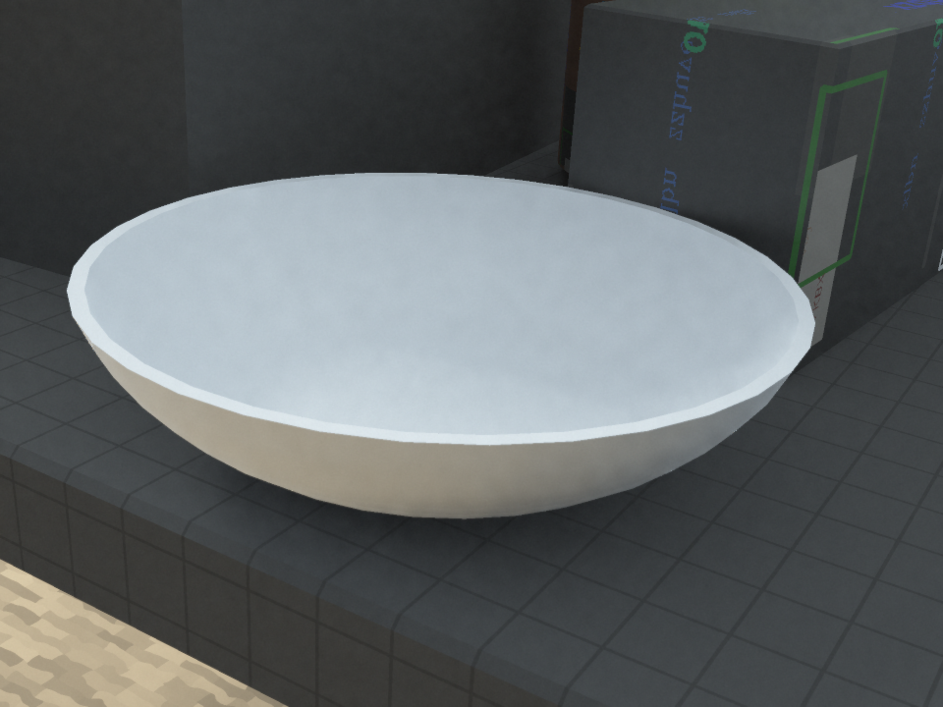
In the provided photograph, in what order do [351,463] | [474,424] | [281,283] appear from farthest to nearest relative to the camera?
[281,283], [474,424], [351,463]

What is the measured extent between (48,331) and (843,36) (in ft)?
0.627

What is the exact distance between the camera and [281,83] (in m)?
0.309

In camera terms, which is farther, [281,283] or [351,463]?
[281,283]

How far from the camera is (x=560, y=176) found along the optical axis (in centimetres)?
43.3

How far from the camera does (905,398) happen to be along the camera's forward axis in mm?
277

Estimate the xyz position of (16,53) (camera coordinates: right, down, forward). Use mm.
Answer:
(-113, -74, 299)

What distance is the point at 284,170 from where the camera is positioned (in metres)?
0.320

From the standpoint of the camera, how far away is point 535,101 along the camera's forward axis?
0.452 m

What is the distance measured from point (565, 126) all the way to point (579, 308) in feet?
0.482

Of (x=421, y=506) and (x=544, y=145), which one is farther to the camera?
(x=544, y=145)

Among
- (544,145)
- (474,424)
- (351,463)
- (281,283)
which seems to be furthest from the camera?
(544,145)

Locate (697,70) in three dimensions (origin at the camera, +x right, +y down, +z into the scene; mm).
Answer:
(50, -63, 269)

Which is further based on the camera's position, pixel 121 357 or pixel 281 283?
pixel 281 283

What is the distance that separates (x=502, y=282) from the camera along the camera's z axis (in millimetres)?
293

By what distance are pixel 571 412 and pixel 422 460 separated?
8.1 centimetres

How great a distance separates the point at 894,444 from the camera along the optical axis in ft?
0.838

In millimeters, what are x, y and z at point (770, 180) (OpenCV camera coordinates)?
(66, -38, 265)

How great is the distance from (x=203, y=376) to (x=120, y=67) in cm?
8.7

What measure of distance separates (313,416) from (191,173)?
7.8 centimetres

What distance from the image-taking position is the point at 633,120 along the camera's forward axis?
283 mm

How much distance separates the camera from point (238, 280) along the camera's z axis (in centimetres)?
27.3

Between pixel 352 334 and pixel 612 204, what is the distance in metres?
0.069
